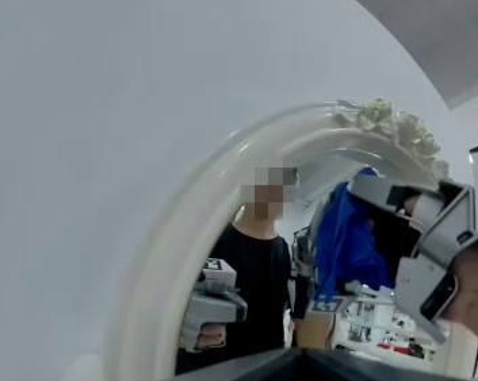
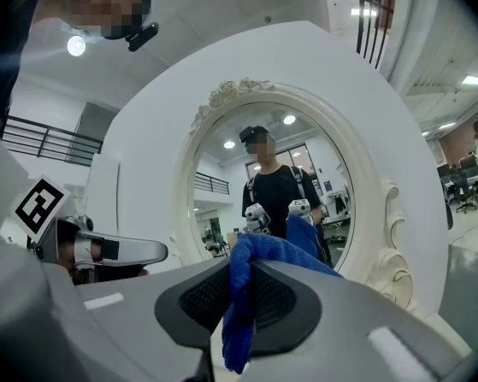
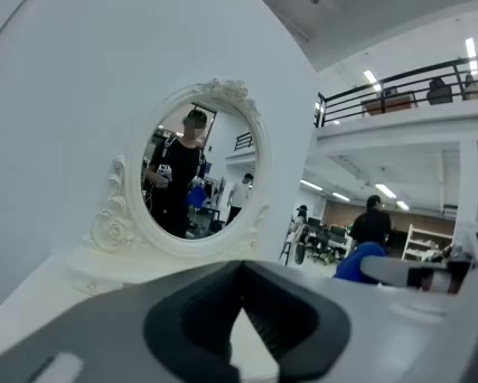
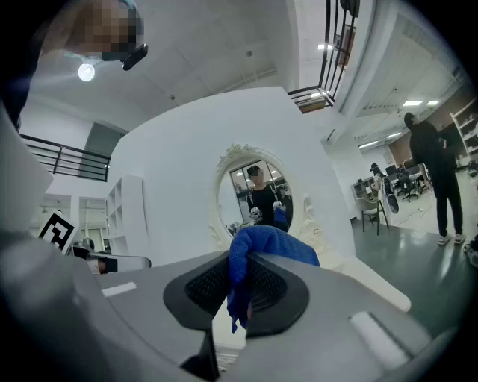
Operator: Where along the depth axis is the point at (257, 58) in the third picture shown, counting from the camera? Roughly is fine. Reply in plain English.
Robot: It's roughly 66 centimetres from the lens.
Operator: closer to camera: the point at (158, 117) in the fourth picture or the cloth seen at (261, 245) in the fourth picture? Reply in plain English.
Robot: The cloth seen at (261, 245) in the fourth picture sits closer.
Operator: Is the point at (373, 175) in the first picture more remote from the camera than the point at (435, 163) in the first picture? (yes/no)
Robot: no
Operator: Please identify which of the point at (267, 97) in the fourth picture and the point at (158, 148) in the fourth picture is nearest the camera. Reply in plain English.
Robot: Should be the point at (267, 97) in the fourth picture.
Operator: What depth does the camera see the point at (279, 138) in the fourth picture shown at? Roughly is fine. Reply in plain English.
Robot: Maybe 63 centimetres.
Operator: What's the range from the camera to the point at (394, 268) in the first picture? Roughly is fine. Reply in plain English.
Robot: It's about 16 centimetres away.
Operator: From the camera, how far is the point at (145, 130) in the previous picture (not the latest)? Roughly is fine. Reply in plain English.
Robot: Estimated at 49 centimetres.
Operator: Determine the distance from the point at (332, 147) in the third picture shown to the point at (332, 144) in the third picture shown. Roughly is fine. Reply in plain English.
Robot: Best guess: 6 centimetres.
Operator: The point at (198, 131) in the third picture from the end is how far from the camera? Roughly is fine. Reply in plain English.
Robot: It's about 40 centimetres away.
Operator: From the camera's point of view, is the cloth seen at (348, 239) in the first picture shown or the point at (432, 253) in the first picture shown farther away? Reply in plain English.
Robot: Farther: the cloth seen at (348, 239) in the first picture shown
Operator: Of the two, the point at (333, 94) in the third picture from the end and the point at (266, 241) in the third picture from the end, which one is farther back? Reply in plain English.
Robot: That would be the point at (333, 94) in the third picture from the end.
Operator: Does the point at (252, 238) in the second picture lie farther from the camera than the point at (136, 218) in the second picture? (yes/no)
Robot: no
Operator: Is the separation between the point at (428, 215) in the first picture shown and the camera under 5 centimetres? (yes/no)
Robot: no
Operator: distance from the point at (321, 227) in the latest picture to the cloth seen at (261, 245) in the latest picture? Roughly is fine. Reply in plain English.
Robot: It comes to 57 centimetres.
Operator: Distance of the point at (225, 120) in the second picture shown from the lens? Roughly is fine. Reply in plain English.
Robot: Estimated at 42 centimetres.
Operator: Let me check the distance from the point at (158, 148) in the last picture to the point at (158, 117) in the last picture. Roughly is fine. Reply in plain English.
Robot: Somewhere around 62 centimetres.
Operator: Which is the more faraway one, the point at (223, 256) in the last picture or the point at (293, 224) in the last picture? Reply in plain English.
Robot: The point at (293, 224) in the last picture, I'd say.
